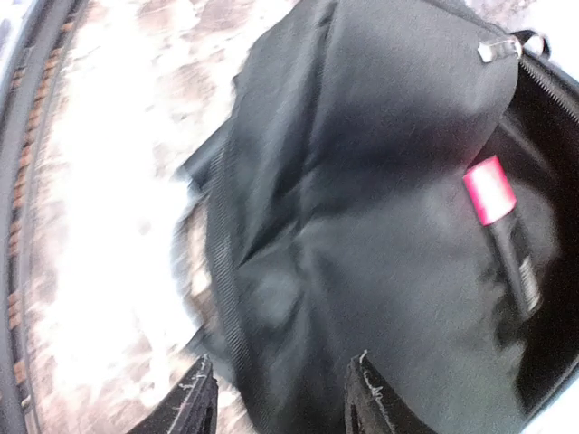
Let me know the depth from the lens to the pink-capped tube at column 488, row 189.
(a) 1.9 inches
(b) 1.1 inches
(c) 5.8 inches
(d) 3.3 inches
(c) 5.8 inches
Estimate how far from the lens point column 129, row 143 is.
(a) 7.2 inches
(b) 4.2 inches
(a) 7.2 inches
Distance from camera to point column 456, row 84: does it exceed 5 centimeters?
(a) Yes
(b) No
(a) Yes
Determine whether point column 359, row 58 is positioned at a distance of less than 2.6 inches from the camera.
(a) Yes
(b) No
(b) No
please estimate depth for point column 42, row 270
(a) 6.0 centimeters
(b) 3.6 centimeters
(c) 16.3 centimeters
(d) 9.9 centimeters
(c) 16.3 centimeters
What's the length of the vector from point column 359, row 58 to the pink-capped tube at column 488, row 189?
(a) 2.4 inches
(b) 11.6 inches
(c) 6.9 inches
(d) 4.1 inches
(d) 4.1 inches
